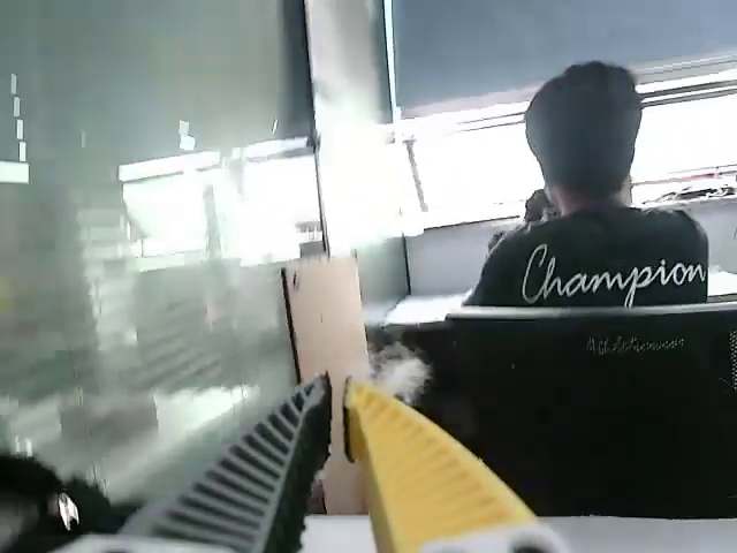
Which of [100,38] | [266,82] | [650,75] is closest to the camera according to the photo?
[100,38]

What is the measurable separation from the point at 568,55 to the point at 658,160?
1.548 ft

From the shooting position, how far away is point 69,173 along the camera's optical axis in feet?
1.87

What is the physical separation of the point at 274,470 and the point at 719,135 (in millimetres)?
2098

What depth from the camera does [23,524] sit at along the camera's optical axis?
340 mm

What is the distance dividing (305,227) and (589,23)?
4.374 feet

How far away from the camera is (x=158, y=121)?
69.5 centimetres

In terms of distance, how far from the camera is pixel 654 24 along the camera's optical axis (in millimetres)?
1717

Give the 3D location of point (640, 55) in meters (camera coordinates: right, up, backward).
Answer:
(0.932, 0.716, -1.742)

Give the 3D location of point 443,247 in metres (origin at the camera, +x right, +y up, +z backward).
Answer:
(0.324, 0.093, -2.025)

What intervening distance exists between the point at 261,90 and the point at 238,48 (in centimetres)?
8.4

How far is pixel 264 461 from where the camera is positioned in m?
0.10

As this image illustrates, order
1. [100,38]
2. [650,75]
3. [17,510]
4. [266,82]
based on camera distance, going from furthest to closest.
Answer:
[650,75], [266,82], [100,38], [17,510]

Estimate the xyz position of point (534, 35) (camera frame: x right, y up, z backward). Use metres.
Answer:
(0.595, 0.805, -1.791)

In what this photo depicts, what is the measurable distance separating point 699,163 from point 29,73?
1.93 metres

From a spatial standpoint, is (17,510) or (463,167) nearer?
(17,510)

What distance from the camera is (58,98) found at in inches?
21.97

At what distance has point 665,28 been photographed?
171.4 centimetres

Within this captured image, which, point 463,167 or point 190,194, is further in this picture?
point 463,167

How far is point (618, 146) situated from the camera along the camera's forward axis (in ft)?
2.46

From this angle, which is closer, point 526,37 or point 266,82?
point 266,82

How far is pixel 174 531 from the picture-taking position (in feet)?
0.26

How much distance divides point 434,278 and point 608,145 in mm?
1316
